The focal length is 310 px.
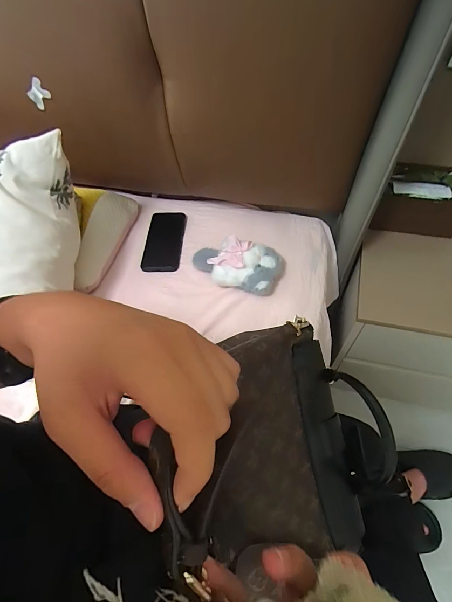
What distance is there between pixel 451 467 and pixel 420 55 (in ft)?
2.989

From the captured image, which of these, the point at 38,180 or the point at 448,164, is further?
the point at 448,164

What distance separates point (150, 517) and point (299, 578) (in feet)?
0.280

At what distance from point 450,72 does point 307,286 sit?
458mm

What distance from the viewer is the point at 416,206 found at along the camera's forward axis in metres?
0.691

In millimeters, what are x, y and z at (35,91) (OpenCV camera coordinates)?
(-326, -358, 576)

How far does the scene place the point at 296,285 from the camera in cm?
61.7

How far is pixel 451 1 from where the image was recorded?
40.4 cm

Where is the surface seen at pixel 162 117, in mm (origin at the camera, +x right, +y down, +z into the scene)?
(-115, -335, 602)

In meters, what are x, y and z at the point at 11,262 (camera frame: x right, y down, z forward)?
(-0.324, -0.056, 0.494)

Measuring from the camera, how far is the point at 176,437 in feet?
0.420

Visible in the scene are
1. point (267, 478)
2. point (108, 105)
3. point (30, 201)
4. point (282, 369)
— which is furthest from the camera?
point (108, 105)

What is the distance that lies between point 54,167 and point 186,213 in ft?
0.975

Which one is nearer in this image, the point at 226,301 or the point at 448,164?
the point at 226,301

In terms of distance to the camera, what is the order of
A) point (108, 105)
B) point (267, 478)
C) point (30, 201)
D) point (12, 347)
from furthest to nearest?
point (108, 105), point (30, 201), point (267, 478), point (12, 347)

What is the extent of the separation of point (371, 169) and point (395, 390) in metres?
0.642

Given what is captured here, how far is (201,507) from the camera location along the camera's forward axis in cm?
13.8

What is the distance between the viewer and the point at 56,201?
546 millimetres

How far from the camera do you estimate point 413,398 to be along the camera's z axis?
89.2 cm

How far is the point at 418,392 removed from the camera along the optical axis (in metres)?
0.858

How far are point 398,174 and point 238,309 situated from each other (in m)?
0.508

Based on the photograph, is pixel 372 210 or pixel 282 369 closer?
pixel 282 369

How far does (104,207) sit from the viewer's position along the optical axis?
69.3 cm
